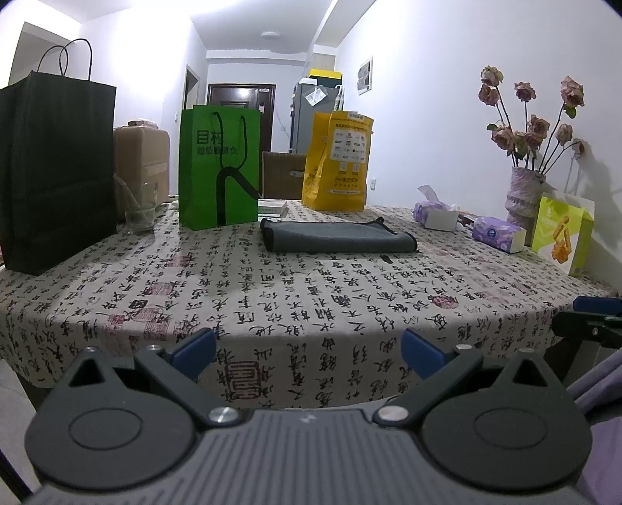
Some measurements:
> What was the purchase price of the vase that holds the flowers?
The photo cannot show what the vase cost.
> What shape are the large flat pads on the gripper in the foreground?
Round
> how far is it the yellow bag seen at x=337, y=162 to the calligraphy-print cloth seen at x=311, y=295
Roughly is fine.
22 inches.
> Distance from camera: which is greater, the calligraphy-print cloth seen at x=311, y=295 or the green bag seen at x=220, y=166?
The green bag.
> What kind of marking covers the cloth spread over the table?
Chinese calligraphy characters
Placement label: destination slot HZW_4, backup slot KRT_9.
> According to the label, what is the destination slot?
The destination slot is HZW_4.
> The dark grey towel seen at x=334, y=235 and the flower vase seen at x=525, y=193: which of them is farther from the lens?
The flower vase.
